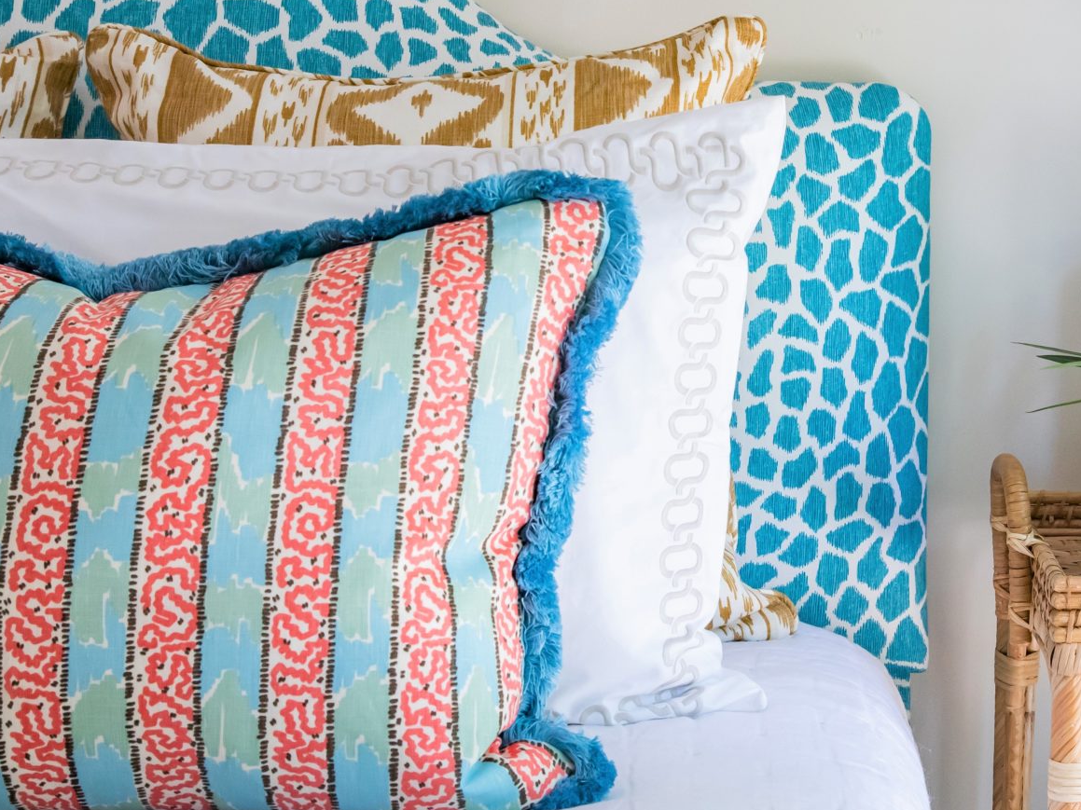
Checking: how far is the gold patterned pillow near 440,116 from my camera right now (m)? A rough figure will do. Format: JSON

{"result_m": 1.4}

